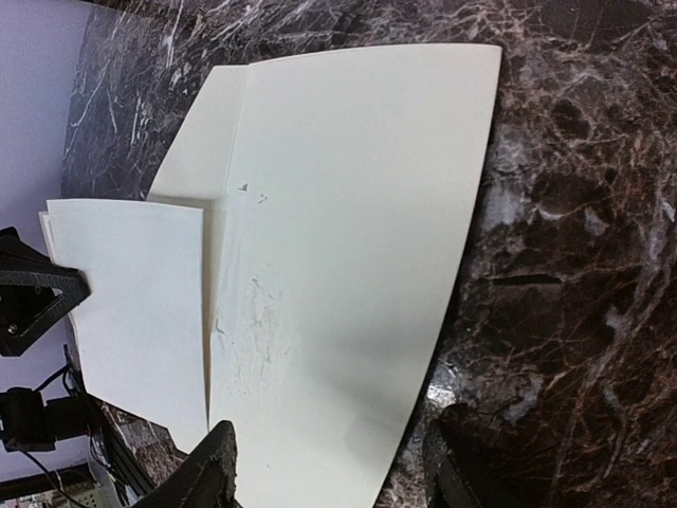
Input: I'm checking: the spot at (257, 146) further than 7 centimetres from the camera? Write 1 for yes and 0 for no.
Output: 1
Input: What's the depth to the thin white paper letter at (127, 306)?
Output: In this image, the depth of the thin white paper letter at (127, 306) is roughly 17.3 centimetres.
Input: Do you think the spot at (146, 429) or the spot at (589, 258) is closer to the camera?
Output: Looking at the spot at (146, 429) and the spot at (589, 258), what sits nearer the lens is the spot at (589, 258).
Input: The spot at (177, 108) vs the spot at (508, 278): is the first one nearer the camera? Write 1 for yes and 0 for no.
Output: 0
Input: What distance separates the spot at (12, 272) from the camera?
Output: The spot at (12, 272) has a depth from the camera of 14.8 centimetres.
